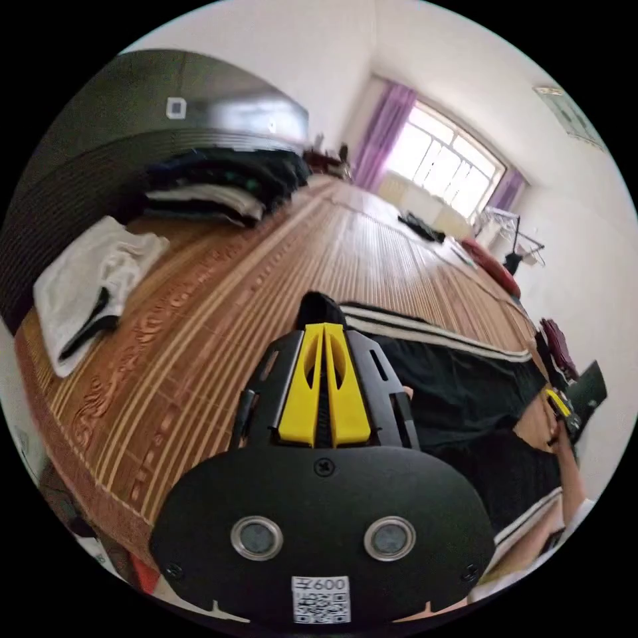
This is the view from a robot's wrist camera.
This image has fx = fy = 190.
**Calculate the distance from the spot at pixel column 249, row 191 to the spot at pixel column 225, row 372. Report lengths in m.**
Approximately 0.469m.

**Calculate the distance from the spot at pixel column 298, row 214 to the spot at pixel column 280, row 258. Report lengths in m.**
Approximately 0.374m.

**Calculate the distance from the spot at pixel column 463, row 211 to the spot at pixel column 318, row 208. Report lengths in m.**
Approximately 5.752m.

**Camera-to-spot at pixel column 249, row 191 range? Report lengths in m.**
0.417m.

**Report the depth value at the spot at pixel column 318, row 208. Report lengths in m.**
Maybe 0.846m.

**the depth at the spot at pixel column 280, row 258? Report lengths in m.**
Depth: 0.488m.

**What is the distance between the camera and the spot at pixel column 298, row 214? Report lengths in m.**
Maybe 0.724m.

